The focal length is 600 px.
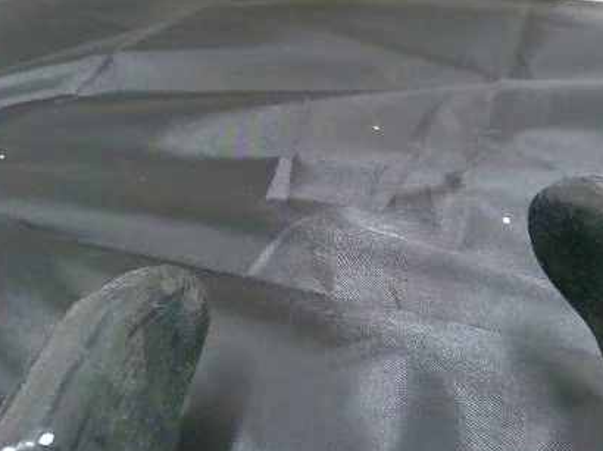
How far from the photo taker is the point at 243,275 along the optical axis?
0.16m

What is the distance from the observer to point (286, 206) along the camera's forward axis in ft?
0.61

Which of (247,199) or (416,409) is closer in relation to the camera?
(416,409)

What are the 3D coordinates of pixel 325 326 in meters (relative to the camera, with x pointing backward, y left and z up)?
(-0.144, -0.006, -0.024)

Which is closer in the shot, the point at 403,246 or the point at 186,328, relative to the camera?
the point at 186,328

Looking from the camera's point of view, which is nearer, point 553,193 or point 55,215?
point 553,193

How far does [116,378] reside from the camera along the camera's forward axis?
0.231 feet

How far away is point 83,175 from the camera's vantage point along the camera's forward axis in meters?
0.19

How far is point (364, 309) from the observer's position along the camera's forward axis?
0.491 ft

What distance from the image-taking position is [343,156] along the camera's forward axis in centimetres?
20.1

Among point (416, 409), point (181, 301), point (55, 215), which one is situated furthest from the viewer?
point (55, 215)

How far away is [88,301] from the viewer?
8.1 cm

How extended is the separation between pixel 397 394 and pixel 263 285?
0.05 metres

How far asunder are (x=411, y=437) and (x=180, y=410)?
51 mm

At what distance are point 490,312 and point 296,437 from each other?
0.06 meters

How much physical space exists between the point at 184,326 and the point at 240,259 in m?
0.07

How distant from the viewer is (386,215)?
0.18 metres

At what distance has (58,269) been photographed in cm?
15.3

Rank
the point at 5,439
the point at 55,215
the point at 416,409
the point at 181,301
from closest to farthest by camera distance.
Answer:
1. the point at 5,439
2. the point at 181,301
3. the point at 416,409
4. the point at 55,215

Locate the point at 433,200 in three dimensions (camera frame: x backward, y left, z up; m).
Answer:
(-0.183, -0.041, 0.008)

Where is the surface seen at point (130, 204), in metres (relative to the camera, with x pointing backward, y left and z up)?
(-0.183, 0.052, 0.006)

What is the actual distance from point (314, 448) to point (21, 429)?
0.220 ft
